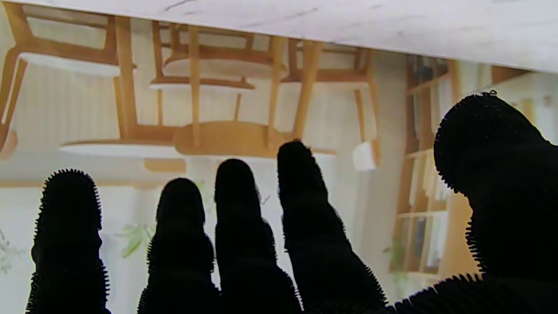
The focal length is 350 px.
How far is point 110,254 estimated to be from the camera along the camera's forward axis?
1.714 feet

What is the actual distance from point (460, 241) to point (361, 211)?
23.7cm

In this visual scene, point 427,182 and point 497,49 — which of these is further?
point 427,182

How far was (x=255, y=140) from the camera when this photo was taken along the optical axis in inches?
22.26

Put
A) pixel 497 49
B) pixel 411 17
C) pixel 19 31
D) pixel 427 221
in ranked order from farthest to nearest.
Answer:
pixel 427 221
pixel 497 49
pixel 19 31
pixel 411 17

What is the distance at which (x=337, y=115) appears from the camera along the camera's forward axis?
588mm

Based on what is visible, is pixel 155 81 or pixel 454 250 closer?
pixel 155 81

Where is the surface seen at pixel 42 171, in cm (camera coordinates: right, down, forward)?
(-33.1, 1.9, 48.7)

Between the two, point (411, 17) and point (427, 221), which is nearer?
point (411, 17)

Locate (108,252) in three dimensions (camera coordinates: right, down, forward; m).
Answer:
(-0.251, 0.139, 0.522)

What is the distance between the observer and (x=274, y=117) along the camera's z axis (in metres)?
0.57

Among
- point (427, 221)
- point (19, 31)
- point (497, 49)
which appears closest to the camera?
point (19, 31)

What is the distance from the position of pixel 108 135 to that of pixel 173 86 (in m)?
0.12

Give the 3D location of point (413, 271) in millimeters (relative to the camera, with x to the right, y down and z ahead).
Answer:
(257, 218, 690)

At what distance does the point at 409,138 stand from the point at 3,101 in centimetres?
62.8

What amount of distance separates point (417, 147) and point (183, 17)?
17.98 inches

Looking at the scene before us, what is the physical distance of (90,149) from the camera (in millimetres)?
502

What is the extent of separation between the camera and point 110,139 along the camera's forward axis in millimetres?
507

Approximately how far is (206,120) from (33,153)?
0.789 ft

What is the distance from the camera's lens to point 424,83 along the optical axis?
622 mm

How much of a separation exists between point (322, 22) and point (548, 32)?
285 millimetres

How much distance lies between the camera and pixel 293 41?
542mm

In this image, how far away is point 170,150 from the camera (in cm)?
53.4
